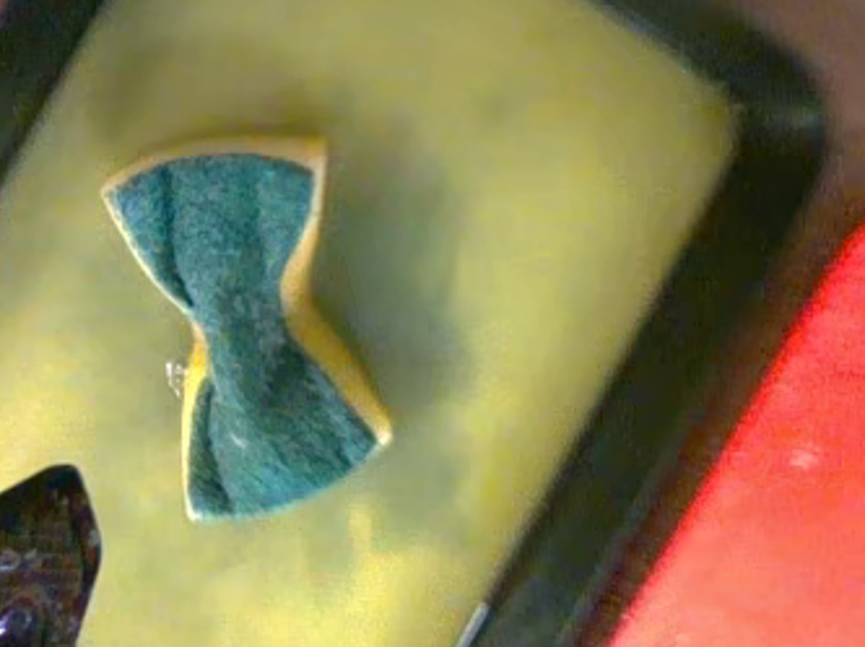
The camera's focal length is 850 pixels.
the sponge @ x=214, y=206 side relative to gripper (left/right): left
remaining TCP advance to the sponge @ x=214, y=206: 109 mm
